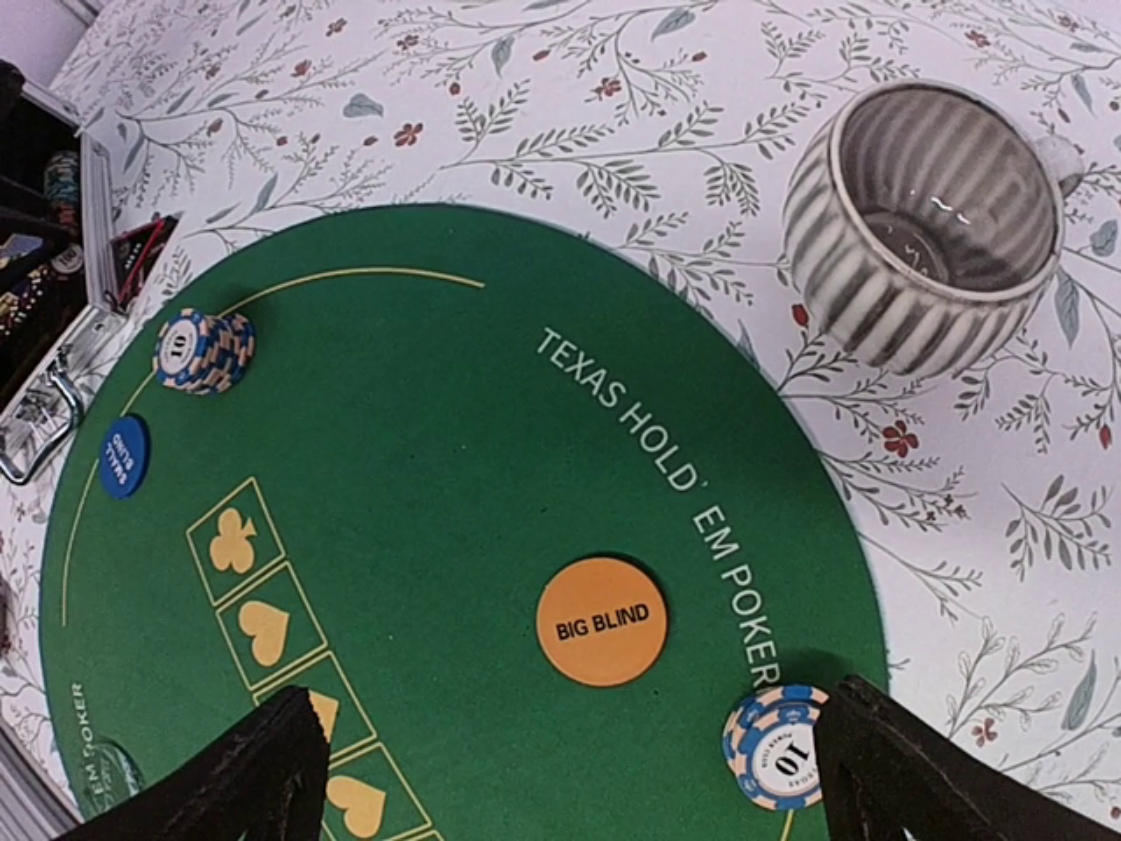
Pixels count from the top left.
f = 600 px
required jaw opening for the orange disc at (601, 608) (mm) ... 48
